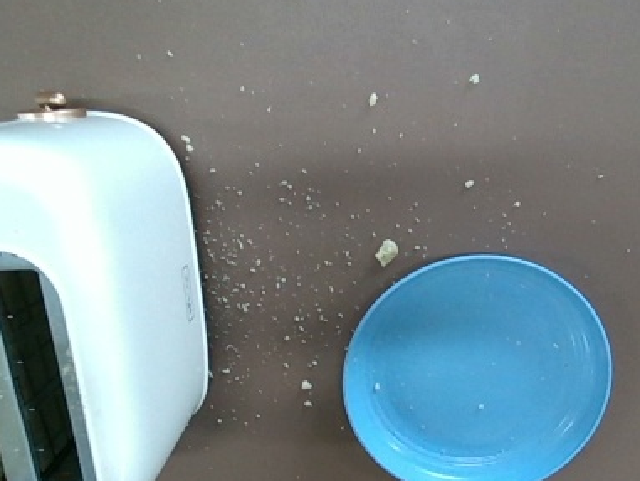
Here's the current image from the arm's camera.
Prompt: Tell me the distance from the viewpoint to point (553, 306). Measure in meters.
Response: 0.452

Prompt: Would you say point (429, 318) lies more than 0.9 m from where the camera is?
Response: No.

Prompt: Give me the range from the camera to point (410, 382). Measure in meters.
Response: 0.483

Prompt: For this image, determine the depth of point (622, 345). Measure in meters.
Response: 0.469

Prompt: How far does the camera sit from point (393, 100) in meters?
Response: 0.441

Prompt: Please tell me the depth of point (519, 441) as seen from the camera. Measure in meters.
Response: 0.485

